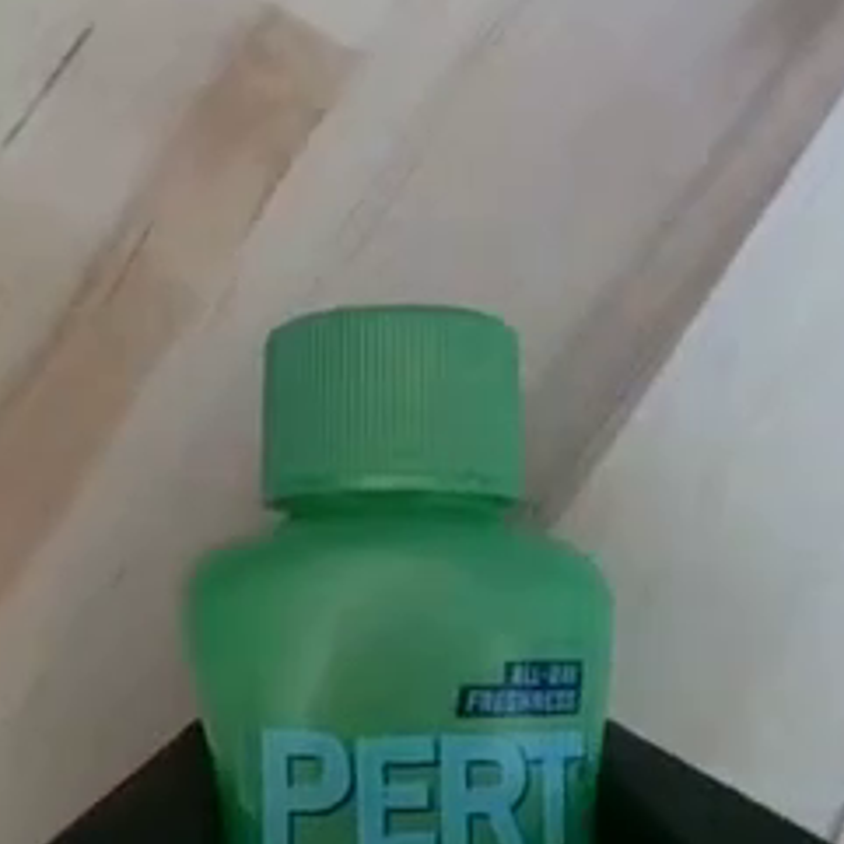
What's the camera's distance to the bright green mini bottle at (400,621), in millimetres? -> The depth is 81 mm.
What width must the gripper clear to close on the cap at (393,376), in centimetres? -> That'd be about 1.4 cm.
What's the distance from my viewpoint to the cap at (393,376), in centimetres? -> The depth is 8.5 cm.
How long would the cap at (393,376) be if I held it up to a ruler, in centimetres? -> That's around 2.0 cm.
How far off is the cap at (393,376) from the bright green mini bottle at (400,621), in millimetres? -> Roughly 19 mm.
